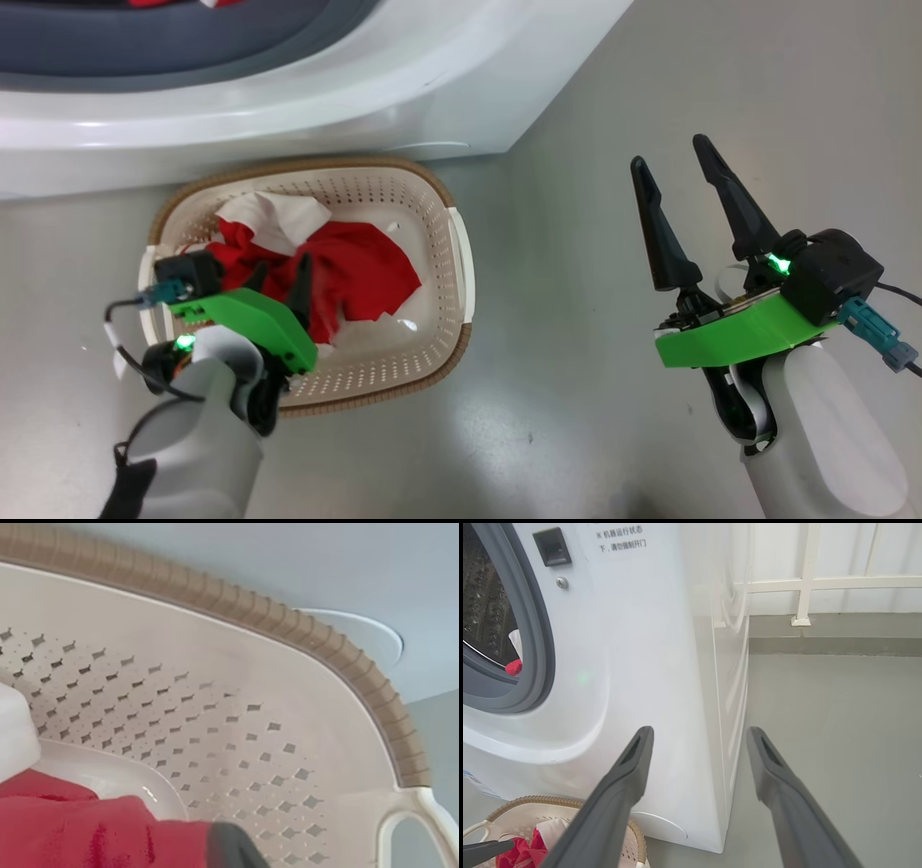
which nearer the surface at <377, 583> or the basket seen at <168, 585>:
basket seen at <168, 585>
camera range gap the surface at <175, 724> over the surface at <308, 525> (centimeters):
4.0
camera-to-surface at <350, 779> distance (centimeters):
21.7
closer one (the surface at <207, 725>, the surface at <148, 557>):
surface at <148, 557>
depth to the surface at <196, 607> (centimeters):
21.7
